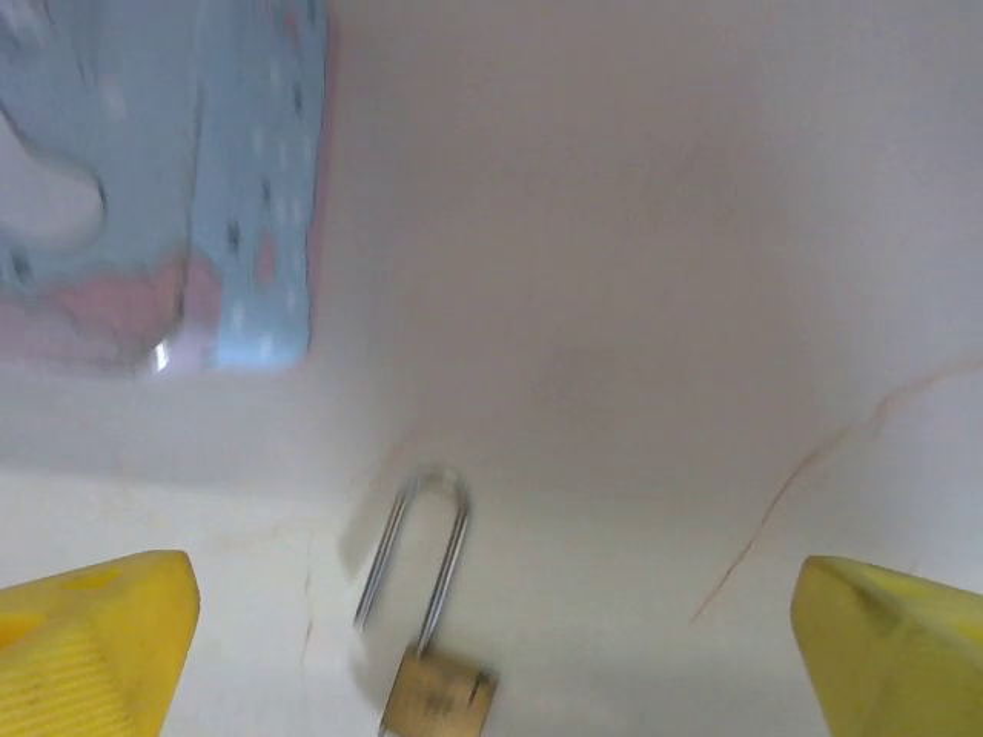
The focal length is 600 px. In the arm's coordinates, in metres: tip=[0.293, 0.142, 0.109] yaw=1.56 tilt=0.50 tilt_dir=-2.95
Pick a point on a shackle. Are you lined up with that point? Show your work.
Shackle: pixel (415, 538)
Spot straight below the gripper: (528, 483)
Offset right in the image: about -0.036 m
Offset up in the image: about -0.018 m
Image right, in the arm's axes = (cos(yaw), sin(yaw)) = (cos(1.56), sin(1.56)) = (0.011, 1.000)
Image up, in the arm's axes = (-sin(yaw), cos(yaw)) = (-1.000, 0.011)
Move = offset right * image right + offset up * image up = -0.036 * (0.011, 1.000) + (-0.018) * (-1.000, 0.011) = (0.018, -0.036) m
Target = tip + move = (0.293, 0.142) + (0.018, -0.036) = (0.311, 0.106) m
Length of the move = sqrt(0.018^2 + (-0.036)^2) = 0.040 m
Lined up (within 0.02 m)? 0.040 >= 0.02, so no
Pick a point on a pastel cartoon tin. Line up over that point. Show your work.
Pastel cartoon tin: pixel (169, 185)
Spot straight below the gripper: (528, 483)
Offset right in the image: about -0.072 m
Offset up in the image: about 0.073 m
Image right, in the arm's axes = (cos(yaw), sin(yaw)) = (cos(1.56), sin(1.56)) = (0.011, 1.000)
Image up, in the arm's axes = (-sin(yaw), cos(yaw)) = (-1.000, 0.011)
Move = offset right * image right + offset up * image up = -0.072 * (0.011, 1.000) + 0.073 * (-1.000, 0.011) = (-0.074, -0.071) m
Target = tip + move = (0.293, 0.142) + (-0.074, -0.071) = (0.219, 0.071) m
Length of the move = sqrt((-0.074)^2 + (-0.071)^2) = 0.103 m
Already lined up (within 0.02 m)? 0.103 >= 0.02, so no
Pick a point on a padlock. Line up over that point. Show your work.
Padlock: pixel (438, 694)
Spot straight below the gripper: (528, 483)
Offset right in the image: about -0.026 m
Offset up in the image: about -0.063 m
Image right, in the arm's axes = (cos(yaw), sin(yaw)) = (cos(1.56), sin(1.56)) = (0.011, 1.000)
Image up, in the arm's axes = (-sin(yaw), cos(yaw)) = (-1.000, 0.011)
Move = offset right * image right + offset up * image up = -0.026 * (0.011, 1.000) + (-0.063) * (-1.000, 0.011) = (0.063, -0.027) m
Target = tip + move = (0.293, 0.142) + (0.063, -0.027) = (0.356, 0.115) m
Length of the move = sqrt(0.063^2 + (-0.027)^2) = 0.069 m
Already lined up (within 0.02 m)? 0.069 >= 0.02, so no
